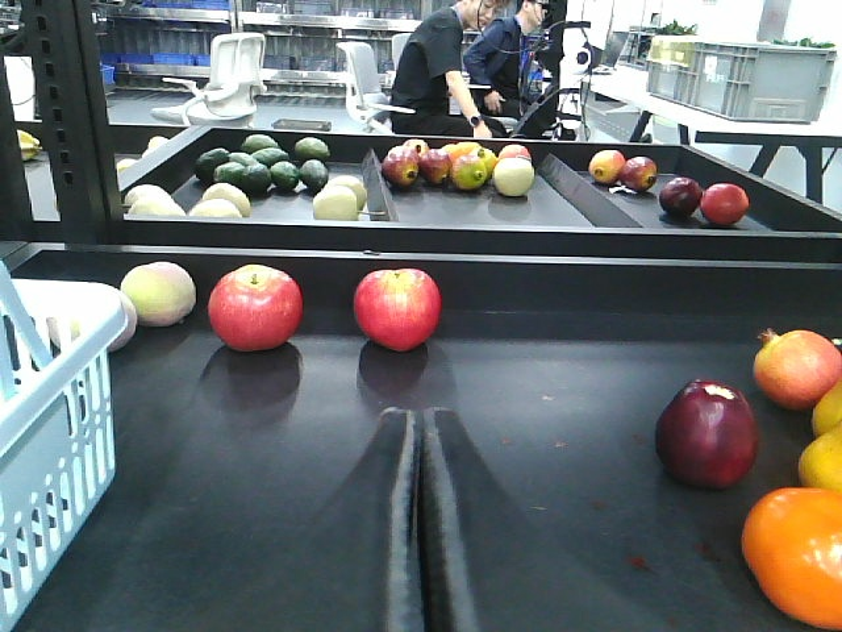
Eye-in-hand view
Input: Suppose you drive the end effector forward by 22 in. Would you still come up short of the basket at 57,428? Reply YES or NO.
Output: NO
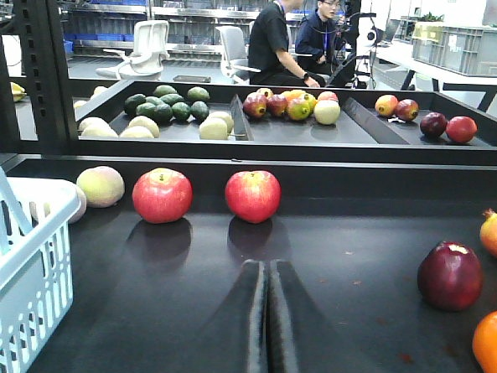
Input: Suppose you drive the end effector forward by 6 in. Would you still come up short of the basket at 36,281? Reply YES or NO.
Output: YES
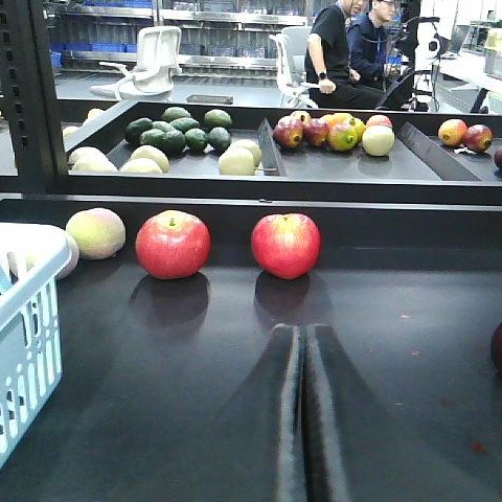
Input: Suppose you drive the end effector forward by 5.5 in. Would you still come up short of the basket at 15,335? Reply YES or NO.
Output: YES
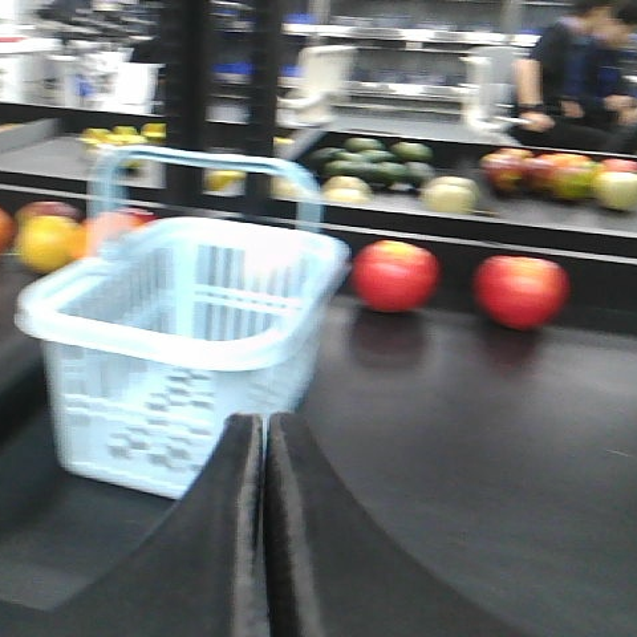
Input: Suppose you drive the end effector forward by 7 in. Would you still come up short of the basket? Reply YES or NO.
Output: YES
